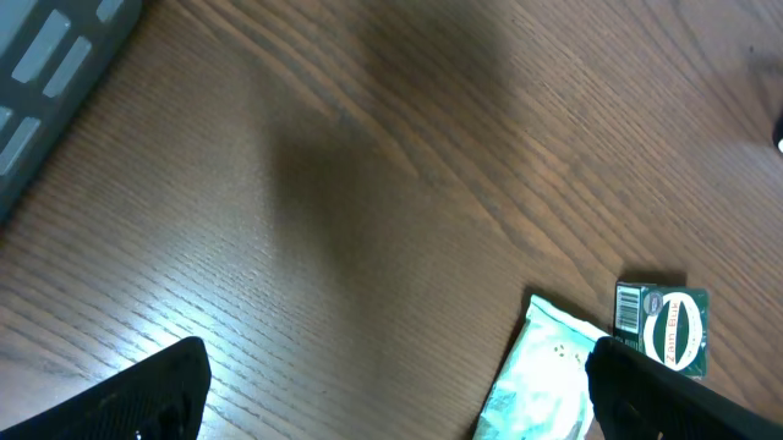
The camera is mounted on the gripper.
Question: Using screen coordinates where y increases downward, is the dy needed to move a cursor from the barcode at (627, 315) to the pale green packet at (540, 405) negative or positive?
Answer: positive

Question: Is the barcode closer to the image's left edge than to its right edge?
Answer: no

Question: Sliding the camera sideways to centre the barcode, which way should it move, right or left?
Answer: right

